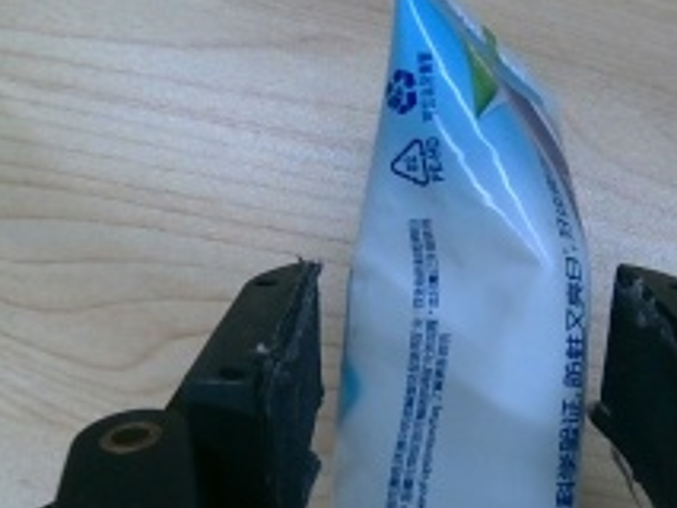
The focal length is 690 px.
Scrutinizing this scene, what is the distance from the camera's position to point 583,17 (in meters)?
0.149

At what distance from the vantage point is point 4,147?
153mm

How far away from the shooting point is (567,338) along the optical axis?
0.076 m

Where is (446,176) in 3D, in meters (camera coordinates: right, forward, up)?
(0.013, 0.081, 0.009)

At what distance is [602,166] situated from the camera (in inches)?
5.53

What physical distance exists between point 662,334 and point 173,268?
3.78 inches

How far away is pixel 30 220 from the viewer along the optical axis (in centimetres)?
14.9

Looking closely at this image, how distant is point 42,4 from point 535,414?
5.55 inches

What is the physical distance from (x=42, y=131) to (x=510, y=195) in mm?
112

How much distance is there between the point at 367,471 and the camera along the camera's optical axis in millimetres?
82

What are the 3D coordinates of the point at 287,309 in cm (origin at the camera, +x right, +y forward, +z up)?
(-0.6, 9.0, -0.7)

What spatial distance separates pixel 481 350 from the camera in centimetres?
7.8

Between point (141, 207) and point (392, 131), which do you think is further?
point (141, 207)

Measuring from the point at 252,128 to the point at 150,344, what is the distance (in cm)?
4.9

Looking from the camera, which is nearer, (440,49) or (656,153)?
(440,49)

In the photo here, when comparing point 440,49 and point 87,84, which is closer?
point 440,49

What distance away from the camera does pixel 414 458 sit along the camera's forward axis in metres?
0.079

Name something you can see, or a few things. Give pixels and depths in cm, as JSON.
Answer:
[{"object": "tube", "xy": [459, 392], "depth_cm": 7.8}]
